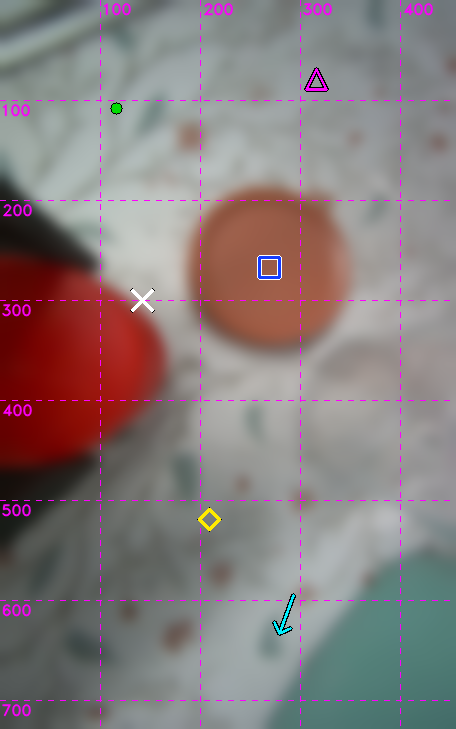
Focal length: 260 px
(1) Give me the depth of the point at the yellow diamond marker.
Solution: About 14.5 cm
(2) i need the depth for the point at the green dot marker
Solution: About 14.0 cm
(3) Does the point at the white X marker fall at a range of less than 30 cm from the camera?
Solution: Yes
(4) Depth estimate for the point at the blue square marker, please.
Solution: About 13.5 cm
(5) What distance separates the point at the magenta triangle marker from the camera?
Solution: About 16.0 cm
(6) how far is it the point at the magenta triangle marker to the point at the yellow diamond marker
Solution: About 27.0 cm
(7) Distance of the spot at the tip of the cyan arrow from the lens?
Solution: About 15.1 cm
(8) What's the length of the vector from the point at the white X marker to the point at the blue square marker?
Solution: About 6.5 cm
